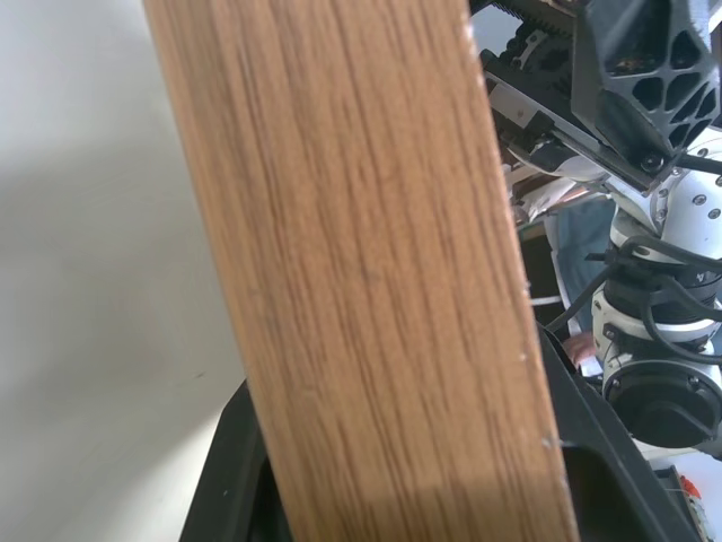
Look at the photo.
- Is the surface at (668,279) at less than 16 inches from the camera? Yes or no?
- Yes.
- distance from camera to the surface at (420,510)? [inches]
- About 2.2 inches.
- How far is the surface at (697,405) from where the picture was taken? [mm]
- About 250 millimeters.
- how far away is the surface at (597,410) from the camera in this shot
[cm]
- About 6.8 centimeters.
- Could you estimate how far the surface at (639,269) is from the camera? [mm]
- About 256 millimeters.
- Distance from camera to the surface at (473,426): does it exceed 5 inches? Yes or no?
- No.
